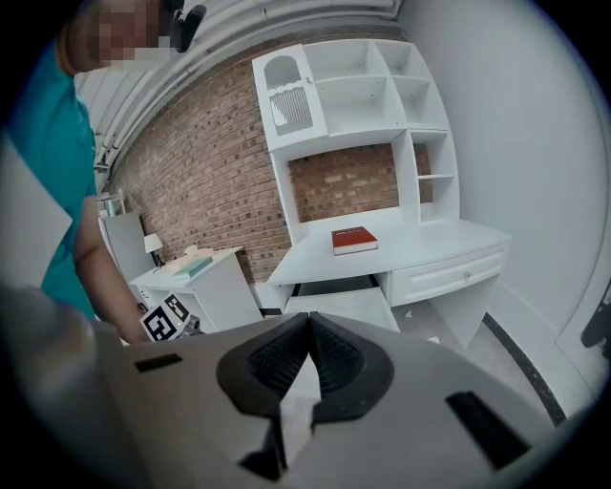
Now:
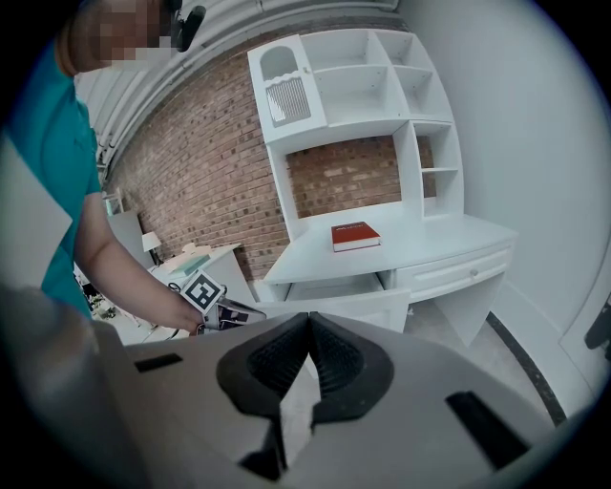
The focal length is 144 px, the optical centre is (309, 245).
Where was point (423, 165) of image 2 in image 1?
[420, 172]
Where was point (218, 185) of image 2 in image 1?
[221, 189]
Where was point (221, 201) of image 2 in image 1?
[224, 204]
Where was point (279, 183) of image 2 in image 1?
[281, 189]
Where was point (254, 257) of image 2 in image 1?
[255, 260]
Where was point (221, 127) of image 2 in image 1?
[225, 133]
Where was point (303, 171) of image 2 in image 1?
[304, 177]
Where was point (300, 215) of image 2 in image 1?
[301, 219]
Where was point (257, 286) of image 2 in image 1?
[258, 288]
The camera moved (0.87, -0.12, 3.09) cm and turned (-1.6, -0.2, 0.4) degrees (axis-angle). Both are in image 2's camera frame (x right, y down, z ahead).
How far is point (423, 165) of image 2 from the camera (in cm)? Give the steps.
Match in image 1: (420, 172)
Lens distortion: too large to triangulate
Depth ≈ 76.0 cm
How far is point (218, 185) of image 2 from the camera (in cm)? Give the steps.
Match in image 1: (221, 189)
Lens distortion: too large to triangulate
Depth ≈ 101.2 cm
